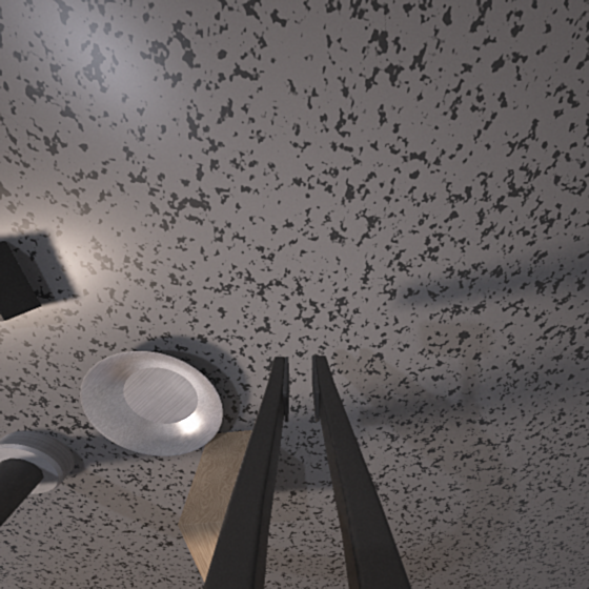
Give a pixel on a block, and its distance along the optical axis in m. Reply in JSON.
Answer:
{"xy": [211, 494], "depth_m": 0.231}

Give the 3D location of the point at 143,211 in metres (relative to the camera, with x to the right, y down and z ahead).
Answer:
(-0.131, -0.072, 0.200)

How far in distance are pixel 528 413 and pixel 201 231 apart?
1.472 feet

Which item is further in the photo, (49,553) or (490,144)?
(49,553)

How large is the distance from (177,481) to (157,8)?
0.492 meters

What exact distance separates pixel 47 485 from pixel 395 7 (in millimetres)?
596

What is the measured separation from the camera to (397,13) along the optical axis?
16.0 centimetres

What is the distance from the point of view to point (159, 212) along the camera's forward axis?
201 millimetres

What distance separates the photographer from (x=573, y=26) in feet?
0.541

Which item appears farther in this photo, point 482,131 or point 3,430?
point 3,430

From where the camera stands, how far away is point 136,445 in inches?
10.76

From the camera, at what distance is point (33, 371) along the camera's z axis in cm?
25.5

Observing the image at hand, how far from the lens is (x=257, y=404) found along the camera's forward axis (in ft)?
0.919

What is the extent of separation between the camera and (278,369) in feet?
0.474

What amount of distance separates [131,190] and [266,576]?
657 millimetres

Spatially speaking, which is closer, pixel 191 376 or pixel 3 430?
pixel 191 376

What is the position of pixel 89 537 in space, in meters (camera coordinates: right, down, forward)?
(-0.326, 0.388, 0.368)

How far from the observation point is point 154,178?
0.191 m

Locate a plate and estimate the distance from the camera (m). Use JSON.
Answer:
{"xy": [150, 403], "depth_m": 0.270}
